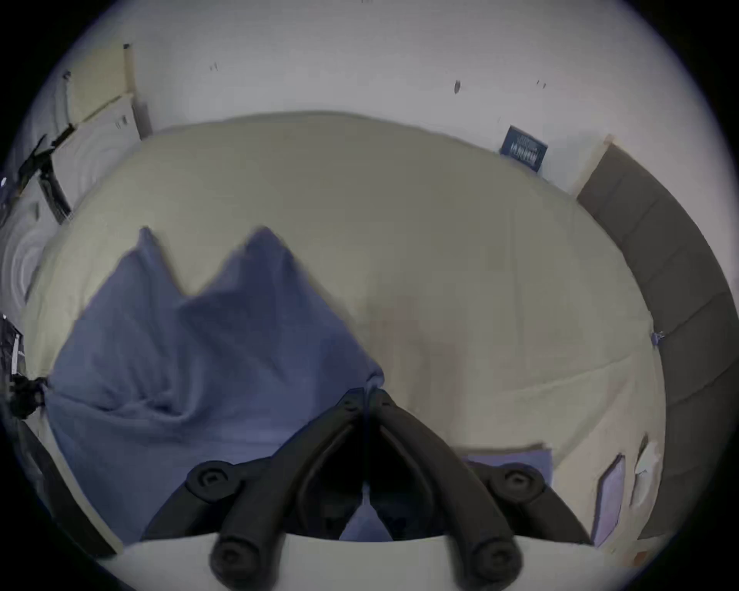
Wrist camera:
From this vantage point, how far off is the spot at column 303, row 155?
around 327 millimeters
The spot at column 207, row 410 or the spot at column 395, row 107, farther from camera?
the spot at column 395, row 107
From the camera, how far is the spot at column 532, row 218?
around 314 millimeters
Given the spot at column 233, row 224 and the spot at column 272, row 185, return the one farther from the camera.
the spot at column 272, row 185
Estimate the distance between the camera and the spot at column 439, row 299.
around 192 millimeters
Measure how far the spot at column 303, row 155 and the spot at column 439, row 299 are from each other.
around 340 millimeters
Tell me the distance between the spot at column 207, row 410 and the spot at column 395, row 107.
around 878 millimeters
